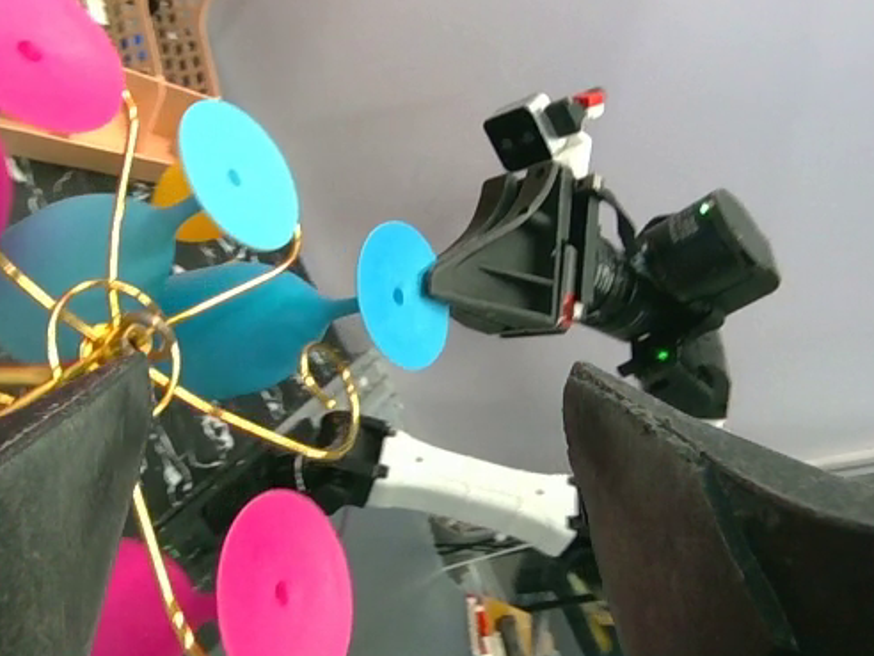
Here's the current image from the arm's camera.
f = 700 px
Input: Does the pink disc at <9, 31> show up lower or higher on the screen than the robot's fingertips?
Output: The pink disc at <9, 31> is higher in the shot.
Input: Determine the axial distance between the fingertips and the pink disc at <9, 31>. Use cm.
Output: Still 15.1 cm.
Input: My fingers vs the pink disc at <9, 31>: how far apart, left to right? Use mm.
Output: Should be 128 mm to the left.
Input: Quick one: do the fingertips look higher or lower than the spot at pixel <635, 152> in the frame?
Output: In the frame, the fingertips appear lower than the spot at pixel <635, 152>.
